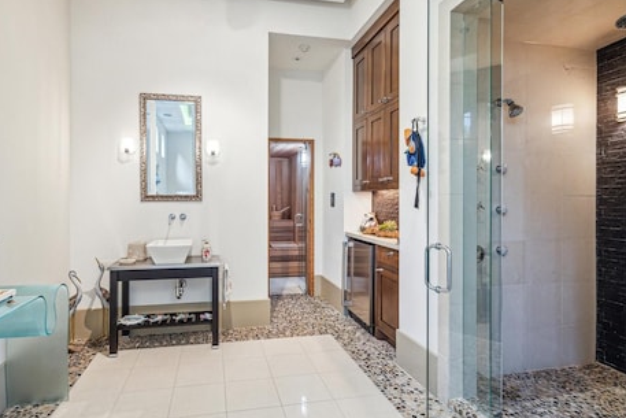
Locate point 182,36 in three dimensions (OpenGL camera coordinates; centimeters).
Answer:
(-137, 179, -334)

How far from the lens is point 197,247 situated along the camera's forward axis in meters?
3.48

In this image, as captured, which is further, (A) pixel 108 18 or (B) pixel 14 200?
(A) pixel 108 18

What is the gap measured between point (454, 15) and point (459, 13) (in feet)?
0.11

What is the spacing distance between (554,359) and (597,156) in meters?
1.63

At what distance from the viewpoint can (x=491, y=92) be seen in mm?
2239

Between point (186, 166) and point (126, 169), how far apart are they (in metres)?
0.60

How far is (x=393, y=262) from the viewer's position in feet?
10.1

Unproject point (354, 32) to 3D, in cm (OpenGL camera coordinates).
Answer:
(43, 196, -376)

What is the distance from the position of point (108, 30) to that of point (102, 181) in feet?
4.95

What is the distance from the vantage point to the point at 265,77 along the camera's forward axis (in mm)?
3588

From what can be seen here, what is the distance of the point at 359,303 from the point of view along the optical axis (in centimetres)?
370

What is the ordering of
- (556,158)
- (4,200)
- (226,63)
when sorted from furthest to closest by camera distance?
(226,63), (556,158), (4,200)

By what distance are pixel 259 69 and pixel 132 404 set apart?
319cm

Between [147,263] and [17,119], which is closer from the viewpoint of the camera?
[17,119]

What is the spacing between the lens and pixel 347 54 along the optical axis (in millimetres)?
4061

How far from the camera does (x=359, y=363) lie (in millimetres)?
2922

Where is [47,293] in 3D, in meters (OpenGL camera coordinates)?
(-1.65, -0.53, -1.95)

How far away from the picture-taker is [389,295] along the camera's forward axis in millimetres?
3160

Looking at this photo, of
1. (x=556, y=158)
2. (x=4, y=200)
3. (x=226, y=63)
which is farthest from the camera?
(x=226, y=63)

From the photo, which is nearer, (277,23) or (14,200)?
(14,200)

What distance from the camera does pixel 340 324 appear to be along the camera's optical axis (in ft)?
12.5

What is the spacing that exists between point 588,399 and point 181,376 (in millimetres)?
2855
